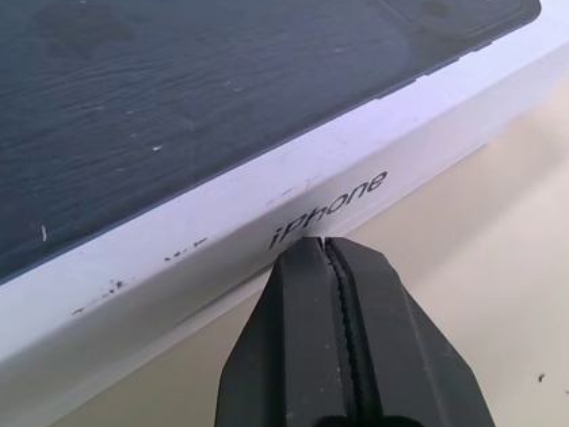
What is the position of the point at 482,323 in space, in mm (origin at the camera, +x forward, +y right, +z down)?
(128, 47, 26)

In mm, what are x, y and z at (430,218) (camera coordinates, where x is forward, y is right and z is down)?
(141, 38, 1)

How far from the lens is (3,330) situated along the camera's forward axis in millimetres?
64

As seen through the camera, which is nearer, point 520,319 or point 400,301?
point 400,301

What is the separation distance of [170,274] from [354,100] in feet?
0.15

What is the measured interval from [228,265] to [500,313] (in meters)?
0.08

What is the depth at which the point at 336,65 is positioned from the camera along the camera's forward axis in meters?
0.10

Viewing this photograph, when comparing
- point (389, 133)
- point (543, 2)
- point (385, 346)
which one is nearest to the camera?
point (385, 346)

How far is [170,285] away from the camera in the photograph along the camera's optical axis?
3.03 inches

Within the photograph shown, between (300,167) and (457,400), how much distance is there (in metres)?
0.04

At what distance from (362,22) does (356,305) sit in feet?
0.21

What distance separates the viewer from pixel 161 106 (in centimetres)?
8.9

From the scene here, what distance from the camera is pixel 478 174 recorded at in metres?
0.15

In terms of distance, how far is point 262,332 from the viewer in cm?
7.0

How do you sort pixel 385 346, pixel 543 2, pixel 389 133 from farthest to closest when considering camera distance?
pixel 543 2 → pixel 389 133 → pixel 385 346

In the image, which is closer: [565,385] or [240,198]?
[240,198]

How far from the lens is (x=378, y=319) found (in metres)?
0.07

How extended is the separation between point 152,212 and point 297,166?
24 mm

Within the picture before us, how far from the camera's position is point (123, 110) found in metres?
0.09

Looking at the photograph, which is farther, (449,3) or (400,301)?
(449,3)

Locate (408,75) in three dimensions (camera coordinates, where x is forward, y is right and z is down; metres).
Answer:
(0.103, 0.024, -0.026)

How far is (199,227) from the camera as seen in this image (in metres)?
0.08

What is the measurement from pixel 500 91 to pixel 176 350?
84 mm
